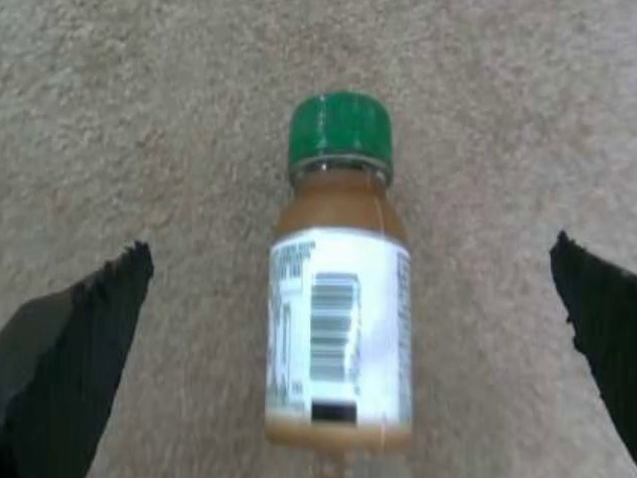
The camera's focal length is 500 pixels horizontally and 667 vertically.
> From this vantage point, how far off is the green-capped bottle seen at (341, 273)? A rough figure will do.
15 cm.
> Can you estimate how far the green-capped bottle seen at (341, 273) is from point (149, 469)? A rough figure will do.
10 cm.
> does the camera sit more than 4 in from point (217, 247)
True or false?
True.
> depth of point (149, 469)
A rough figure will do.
18 cm.
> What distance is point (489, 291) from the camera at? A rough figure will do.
21 cm.
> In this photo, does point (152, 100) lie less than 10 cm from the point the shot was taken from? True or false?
False.
